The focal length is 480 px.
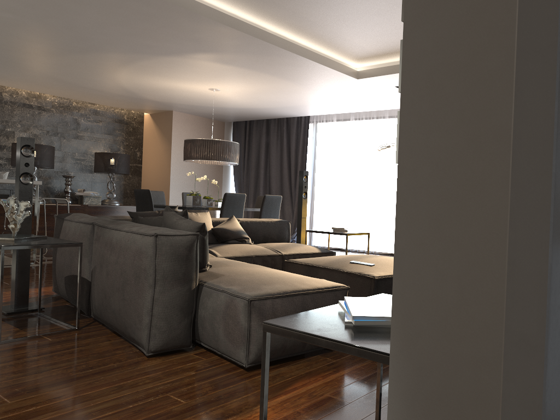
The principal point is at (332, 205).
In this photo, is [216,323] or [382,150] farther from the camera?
[382,150]

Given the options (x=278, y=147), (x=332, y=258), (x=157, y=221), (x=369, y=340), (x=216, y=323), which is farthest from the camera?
(x=278, y=147)

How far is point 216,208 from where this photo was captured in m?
6.59

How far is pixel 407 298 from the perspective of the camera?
2.50ft

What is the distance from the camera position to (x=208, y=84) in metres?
6.84

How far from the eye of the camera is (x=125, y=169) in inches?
343

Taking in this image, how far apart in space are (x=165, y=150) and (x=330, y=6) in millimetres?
5739

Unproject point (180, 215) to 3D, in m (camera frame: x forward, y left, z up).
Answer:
(3.32, 1.05, -0.07)

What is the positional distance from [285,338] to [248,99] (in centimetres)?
584

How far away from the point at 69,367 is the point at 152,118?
25.4 ft

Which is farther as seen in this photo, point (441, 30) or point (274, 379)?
point (274, 379)

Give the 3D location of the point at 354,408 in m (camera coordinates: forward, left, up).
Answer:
(2.08, -0.09, -0.88)

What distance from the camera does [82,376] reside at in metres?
2.31

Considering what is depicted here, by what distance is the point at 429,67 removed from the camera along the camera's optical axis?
2.44 feet

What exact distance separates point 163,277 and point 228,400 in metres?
0.82

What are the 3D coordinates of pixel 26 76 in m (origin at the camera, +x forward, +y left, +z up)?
(6.84, 4.35, 1.83)

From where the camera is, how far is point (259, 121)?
9.99m

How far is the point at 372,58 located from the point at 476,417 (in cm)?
566

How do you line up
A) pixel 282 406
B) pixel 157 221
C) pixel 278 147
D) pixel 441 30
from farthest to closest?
pixel 278 147, pixel 157 221, pixel 282 406, pixel 441 30

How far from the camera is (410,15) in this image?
0.77m

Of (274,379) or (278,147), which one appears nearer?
(274,379)

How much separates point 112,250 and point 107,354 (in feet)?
2.14

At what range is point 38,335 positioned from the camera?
2888mm
